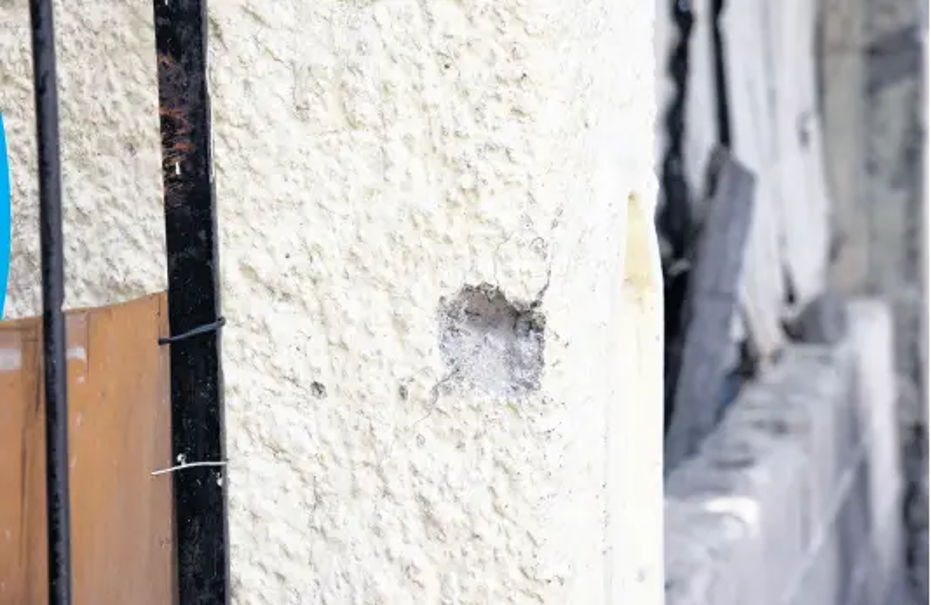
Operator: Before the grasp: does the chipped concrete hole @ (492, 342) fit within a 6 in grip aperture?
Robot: yes
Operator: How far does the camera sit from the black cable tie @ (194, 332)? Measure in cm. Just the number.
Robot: 139.6
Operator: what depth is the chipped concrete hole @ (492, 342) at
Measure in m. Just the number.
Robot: 1.369
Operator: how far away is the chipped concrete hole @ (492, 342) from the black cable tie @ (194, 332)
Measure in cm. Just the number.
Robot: 23.0
